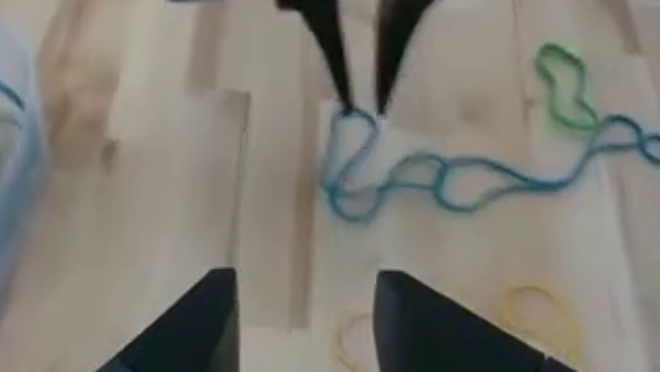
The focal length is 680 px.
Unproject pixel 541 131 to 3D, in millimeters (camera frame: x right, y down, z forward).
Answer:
(131, -34, 446)

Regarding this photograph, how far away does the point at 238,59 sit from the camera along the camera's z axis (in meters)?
0.450

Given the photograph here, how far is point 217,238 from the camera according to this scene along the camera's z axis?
15.02 inches

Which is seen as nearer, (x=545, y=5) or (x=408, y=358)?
(x=408, y=358)

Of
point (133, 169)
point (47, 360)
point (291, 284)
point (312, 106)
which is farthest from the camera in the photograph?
point (312, 106)

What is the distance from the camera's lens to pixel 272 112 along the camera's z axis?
43.0cm

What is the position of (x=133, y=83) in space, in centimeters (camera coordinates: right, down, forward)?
(-12.8, -6.7, 43.1)

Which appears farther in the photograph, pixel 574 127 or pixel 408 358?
pixel 574 127

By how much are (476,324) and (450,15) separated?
0.430 meters

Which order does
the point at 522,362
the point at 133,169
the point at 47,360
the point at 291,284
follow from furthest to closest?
the point at 133,169 > the point at 291,284 > the point at 47,360 > the point at 522,362

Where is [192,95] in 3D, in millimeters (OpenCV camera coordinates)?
(-89, -58, 430)

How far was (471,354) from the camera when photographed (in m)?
0.078

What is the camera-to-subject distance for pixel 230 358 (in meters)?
0.086

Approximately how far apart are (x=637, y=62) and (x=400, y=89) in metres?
0.167

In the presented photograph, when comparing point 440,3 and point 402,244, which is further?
point 440,3

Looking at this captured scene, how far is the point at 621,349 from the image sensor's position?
0.377 meters

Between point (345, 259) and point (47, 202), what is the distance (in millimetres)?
175

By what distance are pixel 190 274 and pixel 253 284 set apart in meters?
0.035

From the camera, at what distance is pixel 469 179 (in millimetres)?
421

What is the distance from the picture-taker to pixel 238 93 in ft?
1.428

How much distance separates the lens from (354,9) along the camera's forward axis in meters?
0.487

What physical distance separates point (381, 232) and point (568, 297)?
106 millimetres

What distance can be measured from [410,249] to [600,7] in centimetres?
24.8
